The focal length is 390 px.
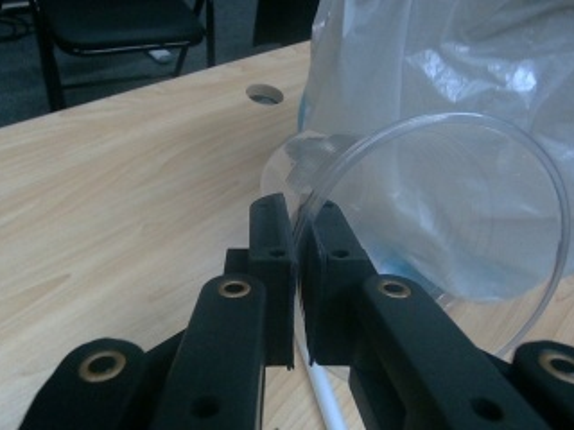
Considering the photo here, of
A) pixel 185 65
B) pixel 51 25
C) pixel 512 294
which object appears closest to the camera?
pixel 512 294

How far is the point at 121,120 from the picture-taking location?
41.2 cm

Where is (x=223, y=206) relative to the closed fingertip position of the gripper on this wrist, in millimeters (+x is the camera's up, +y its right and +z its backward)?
(15, -60, -248)

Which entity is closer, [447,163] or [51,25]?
[447,163]

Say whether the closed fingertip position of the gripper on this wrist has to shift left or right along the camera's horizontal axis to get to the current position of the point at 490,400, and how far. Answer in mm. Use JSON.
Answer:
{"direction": "right", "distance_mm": 25}

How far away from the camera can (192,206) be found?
35.3 centimetres

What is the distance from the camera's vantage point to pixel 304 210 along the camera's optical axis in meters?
0.10

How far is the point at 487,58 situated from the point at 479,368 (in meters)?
0.15

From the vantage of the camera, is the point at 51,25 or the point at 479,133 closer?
the point at 479,133

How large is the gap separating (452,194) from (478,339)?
0.18 metres

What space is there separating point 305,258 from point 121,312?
8.73 inches

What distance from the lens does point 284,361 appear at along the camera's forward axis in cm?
8.4

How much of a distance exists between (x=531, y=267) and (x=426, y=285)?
0.06 meters

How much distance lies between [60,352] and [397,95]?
254mm

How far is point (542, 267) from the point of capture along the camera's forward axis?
230 millimetres

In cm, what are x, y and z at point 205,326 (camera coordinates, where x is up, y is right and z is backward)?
(-1.8, -1.3, -6.2)

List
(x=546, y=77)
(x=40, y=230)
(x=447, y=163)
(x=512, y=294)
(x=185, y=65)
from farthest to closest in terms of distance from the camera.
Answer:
(x=185, y=65), (x=40, y=230), (x=512, y=294), (x=447, y=163), (x=546, y=77)

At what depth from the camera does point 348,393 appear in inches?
10.73

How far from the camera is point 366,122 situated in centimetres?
19.5

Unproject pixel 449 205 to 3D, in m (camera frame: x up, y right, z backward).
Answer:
(0.005, 0.085, -0.213)

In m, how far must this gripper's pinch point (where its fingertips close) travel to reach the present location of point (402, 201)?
0.12

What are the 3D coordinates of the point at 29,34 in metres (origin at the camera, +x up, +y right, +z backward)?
(0.784, -1.116, -1.591)

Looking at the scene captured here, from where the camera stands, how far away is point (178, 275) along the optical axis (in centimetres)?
30.3

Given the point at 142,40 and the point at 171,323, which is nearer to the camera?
the point at 171,323

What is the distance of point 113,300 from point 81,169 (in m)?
0.15

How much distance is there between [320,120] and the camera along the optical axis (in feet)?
0.73

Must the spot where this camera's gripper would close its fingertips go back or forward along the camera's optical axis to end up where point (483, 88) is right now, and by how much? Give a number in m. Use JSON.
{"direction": "forward", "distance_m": 0.056}
